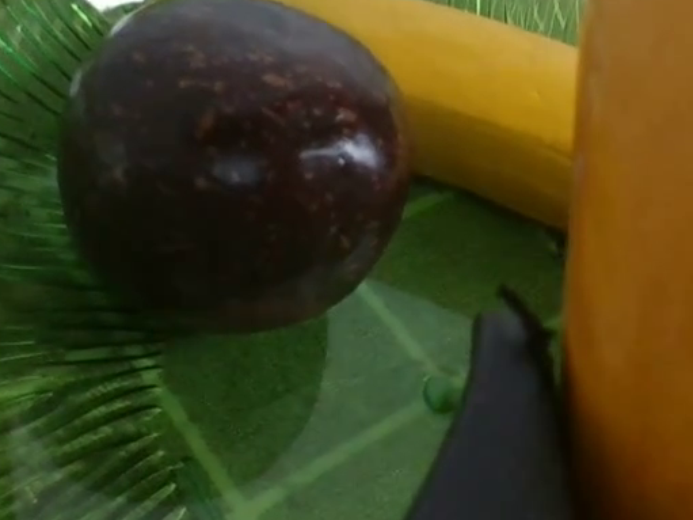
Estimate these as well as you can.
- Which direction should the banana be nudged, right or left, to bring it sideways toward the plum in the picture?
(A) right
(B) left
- B
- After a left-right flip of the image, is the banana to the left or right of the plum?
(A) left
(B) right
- A
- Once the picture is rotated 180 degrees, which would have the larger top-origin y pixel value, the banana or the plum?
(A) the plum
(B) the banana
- B
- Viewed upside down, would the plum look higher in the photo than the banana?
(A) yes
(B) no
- A
